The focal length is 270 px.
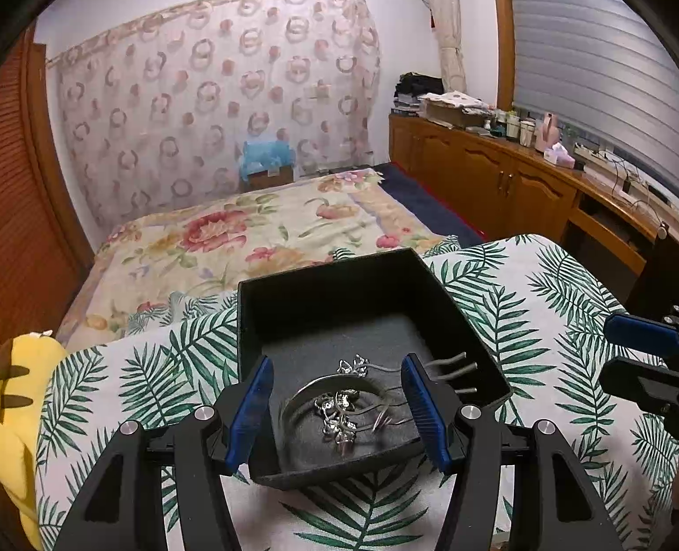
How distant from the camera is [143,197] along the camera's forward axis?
59.21 inches

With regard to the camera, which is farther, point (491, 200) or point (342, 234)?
point (491, 200)

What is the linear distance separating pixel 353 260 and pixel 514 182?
1330mm

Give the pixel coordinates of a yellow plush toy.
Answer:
[16,410]

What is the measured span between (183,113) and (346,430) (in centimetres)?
194.6

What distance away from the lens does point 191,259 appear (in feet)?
2.620

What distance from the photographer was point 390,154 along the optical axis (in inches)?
81.87

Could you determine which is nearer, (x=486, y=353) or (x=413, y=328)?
(x=486, y=353)

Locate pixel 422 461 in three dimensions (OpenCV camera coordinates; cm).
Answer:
(5.0, 11.1, 13.0)

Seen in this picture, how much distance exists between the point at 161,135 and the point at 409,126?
1717mm

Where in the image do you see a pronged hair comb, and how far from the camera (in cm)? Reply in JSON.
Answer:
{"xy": [467, 368], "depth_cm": 14.0}

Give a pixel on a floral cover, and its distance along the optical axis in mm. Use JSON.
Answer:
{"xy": [249, 237], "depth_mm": 883}

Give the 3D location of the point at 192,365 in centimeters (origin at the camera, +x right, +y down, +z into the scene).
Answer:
(-11.9, 7.1, 18.7)

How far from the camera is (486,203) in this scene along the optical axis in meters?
1.319

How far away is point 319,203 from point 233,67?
1.256 metres

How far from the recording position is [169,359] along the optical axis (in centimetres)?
19.0

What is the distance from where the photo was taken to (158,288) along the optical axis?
0.686m

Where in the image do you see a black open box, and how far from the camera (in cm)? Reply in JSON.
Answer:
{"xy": [330, 273], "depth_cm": 18.8}

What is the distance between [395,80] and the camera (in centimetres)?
169.2

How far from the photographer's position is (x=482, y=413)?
0.069 m

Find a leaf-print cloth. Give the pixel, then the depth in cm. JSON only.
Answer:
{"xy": [537, 300], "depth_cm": 22.5}

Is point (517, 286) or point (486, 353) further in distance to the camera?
point (517, 286)
